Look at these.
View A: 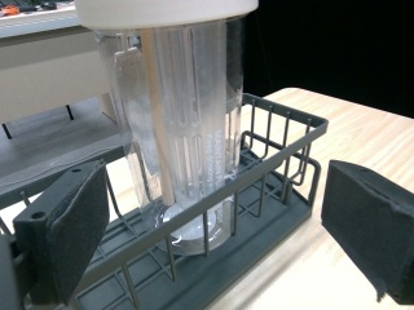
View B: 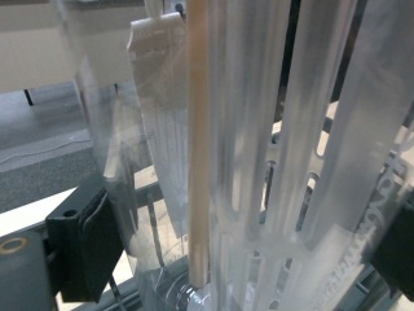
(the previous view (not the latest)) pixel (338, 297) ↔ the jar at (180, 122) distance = 18.1 cm.
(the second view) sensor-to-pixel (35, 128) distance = 162.1 cm.
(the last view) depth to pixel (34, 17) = 115.1 cm.
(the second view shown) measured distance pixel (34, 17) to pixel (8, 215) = 121.8 cm.
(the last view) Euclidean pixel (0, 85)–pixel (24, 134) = 40.7 cm.
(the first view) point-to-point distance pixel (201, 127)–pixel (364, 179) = 7.6 cm.
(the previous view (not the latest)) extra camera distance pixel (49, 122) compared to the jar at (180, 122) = 191.8 cm.
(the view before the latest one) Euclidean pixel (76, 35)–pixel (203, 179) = 146.4 cm.
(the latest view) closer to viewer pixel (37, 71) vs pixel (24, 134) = Pixel (37, 71).
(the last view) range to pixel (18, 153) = 142.9 cm.
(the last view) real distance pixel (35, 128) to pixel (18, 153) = 24.1 cm.
